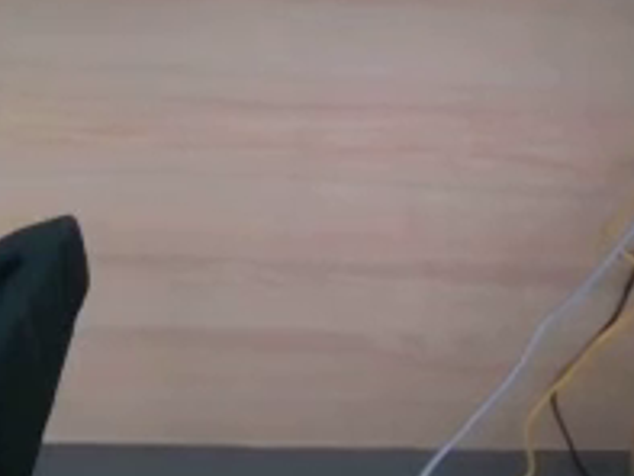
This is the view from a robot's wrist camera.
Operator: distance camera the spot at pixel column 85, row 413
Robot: Its depth is about 50.9 in.
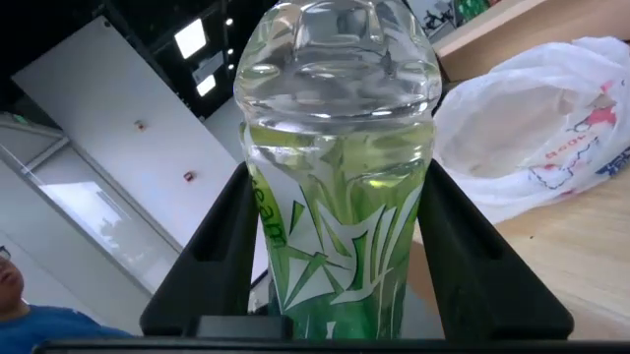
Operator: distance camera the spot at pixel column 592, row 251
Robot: Its depth is about 12.7 in.
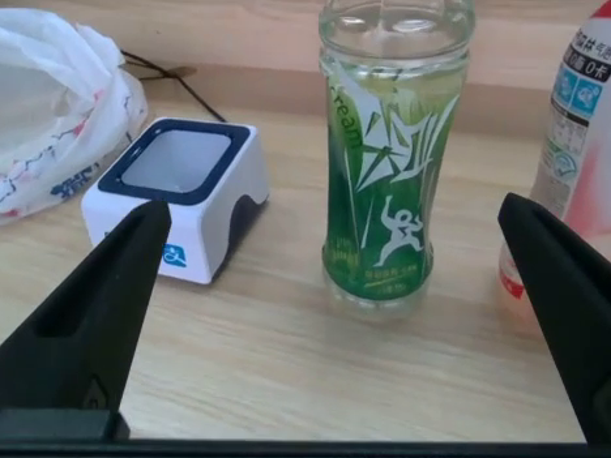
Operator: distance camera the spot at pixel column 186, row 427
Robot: Its depth is about 9.3 in.
